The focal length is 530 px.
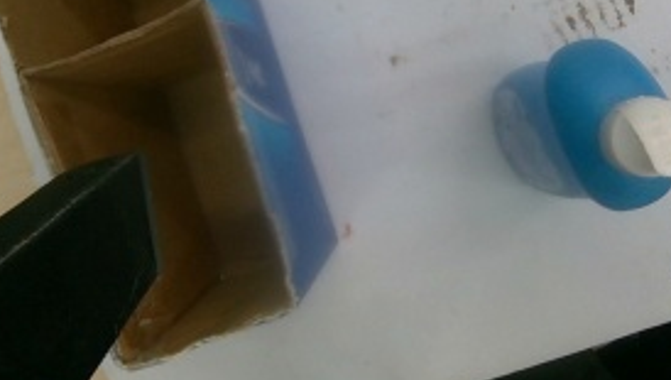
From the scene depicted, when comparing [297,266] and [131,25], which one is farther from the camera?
[131,25]

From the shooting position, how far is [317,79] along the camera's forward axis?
0.41 metres

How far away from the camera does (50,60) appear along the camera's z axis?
0.934ft

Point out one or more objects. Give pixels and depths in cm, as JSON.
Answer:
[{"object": "cardboard divider", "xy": [106, 52], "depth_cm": 26.3}]

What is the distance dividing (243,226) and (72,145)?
0.521 feet

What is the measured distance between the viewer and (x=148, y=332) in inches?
11.68

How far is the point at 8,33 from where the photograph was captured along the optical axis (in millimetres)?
257

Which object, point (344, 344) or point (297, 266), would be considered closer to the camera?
point (297, 266)

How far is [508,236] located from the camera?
0.40 meters

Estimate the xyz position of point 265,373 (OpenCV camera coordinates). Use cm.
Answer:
(-5.5, 14.5, 43.6)

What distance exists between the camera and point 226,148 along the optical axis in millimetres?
412

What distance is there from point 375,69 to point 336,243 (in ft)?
0.45

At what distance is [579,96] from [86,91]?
0.26 meters

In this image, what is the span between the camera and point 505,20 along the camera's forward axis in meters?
0.39

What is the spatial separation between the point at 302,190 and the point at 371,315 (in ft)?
0.45

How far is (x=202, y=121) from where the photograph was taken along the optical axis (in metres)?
0.41

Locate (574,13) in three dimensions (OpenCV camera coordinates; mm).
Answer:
(179, -132, 381)

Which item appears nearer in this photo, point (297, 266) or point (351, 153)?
point (297, 266)
